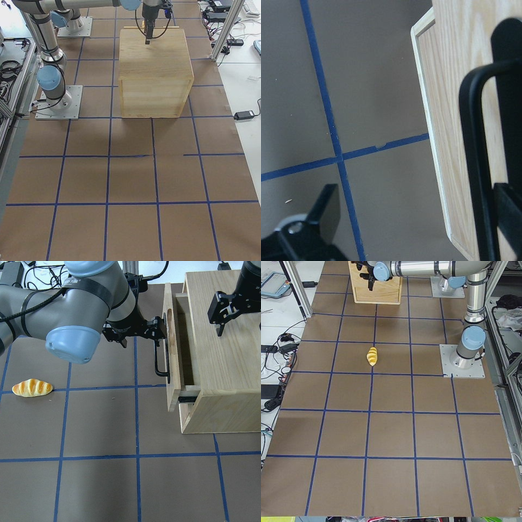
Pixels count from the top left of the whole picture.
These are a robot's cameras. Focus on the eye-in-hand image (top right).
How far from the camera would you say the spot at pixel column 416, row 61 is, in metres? 0.377 m.
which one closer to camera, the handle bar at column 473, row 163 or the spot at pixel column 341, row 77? The handle bar at column 473, row 163.
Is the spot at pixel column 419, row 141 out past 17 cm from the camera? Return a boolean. True
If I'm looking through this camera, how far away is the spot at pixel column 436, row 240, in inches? 16.3 in.
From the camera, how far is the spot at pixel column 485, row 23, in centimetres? 21.0 cm.
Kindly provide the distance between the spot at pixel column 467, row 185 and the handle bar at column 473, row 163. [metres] 0.184 m.
